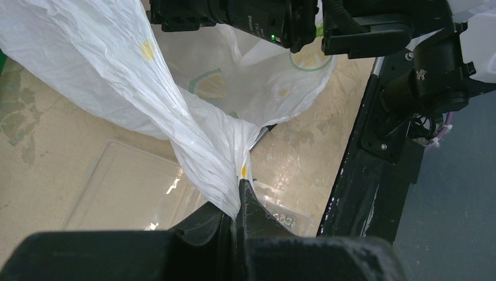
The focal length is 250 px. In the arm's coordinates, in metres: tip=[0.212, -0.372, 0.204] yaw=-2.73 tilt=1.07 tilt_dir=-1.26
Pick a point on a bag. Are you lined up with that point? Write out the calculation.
Bag: pixel (257, 70)
Spot straight below the gripper: (218, 191)
Error right in the picture ≈ 0.047 m
Error up in the picture ≈ 0.164 m
Picture right, in the arm's axes = (cos(yaw), sin(yaw)) = (cos(-2.73), sin(-2.73)) = (-0.916, -0.400)
Picture up, in the arm's axes = (-sin(yaw), cos(yaw)) = (0.400, -0.916)
Move = error right × picture right + error up × picture up = 0.047 × (-0.916, -0.400) + 0.164 × (0.400, -0.916) = (0.023, -0.169) m
New position = tip + move = (0.212, -0.372) + (0.023, -0.169) = (0.235, -0.541) m
Length of the move = √(0.023² + (-0.169)²) = 0.171 m
Lined up (within 0.02 m)? 0.171 ≥ 0.02, so no
